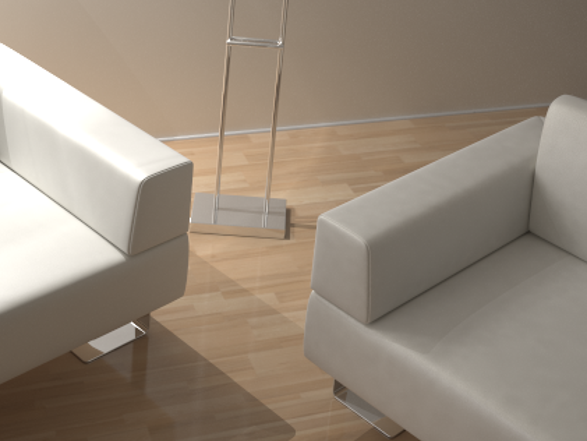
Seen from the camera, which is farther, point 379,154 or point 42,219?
point 379,154

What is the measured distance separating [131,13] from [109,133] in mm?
1033

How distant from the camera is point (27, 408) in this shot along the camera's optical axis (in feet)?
10.4

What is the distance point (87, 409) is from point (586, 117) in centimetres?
141

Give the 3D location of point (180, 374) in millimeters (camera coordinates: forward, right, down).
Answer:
(3305, -282, 372)

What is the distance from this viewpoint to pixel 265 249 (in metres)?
3.82

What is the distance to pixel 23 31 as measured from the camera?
3.96 m

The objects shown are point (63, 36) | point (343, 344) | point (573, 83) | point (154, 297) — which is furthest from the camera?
point (573, 83)

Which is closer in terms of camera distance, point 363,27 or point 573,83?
point 363,27

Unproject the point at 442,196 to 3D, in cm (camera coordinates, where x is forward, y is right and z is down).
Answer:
(300, 36, -6)

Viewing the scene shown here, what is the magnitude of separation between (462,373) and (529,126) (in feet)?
2.83

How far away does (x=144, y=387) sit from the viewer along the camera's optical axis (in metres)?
3.25

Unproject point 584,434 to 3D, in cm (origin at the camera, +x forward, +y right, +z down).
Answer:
(262, 59, 42)

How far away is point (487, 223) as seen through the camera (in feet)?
10.2

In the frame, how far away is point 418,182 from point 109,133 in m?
0.78

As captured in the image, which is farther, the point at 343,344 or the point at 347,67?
the point at 347,67

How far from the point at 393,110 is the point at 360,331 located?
6.01ft

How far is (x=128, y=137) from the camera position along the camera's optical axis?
311 centimetres

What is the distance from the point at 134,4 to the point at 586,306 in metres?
1.84

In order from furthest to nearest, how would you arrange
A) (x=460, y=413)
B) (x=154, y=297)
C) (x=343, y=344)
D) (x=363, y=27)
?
(x=363, y=27), (x=154, y=297), (x=343, y=344), (x=460, y=413)

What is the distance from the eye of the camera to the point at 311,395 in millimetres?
3278

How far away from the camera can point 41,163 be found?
3212mm

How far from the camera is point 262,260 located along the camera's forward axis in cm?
377
